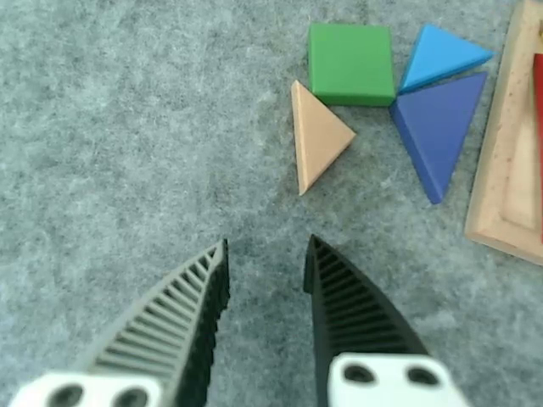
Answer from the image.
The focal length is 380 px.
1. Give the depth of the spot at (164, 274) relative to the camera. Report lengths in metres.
0.144 metres
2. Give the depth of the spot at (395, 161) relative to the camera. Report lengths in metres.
0.164 metres
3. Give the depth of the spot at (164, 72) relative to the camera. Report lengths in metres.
0.163 metres
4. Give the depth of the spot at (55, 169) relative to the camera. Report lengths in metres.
0.149 metres
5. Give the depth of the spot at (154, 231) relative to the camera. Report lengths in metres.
0.147 metres
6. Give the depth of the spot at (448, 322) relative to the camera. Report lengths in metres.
0.152 metres
